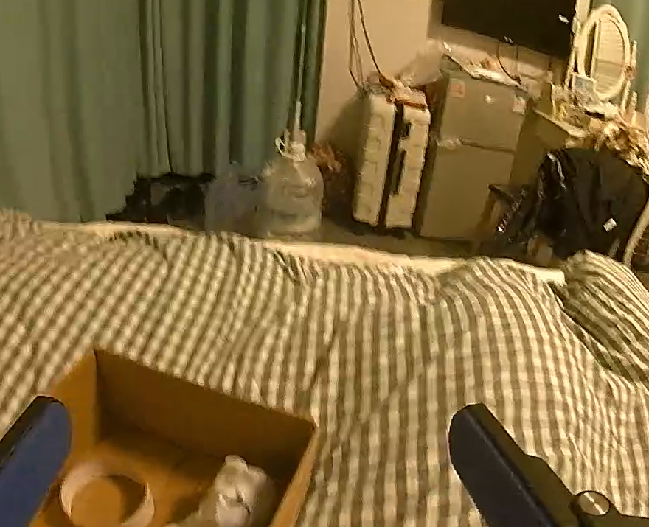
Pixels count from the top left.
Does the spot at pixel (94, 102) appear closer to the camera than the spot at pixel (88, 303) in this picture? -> No
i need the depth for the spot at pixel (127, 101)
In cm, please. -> 196
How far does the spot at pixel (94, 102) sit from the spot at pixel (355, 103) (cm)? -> 124
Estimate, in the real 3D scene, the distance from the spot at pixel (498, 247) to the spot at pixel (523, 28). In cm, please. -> 125
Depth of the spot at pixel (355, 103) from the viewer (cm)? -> 219
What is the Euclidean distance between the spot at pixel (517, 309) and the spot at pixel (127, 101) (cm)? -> 205
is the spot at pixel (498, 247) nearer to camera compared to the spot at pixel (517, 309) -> No
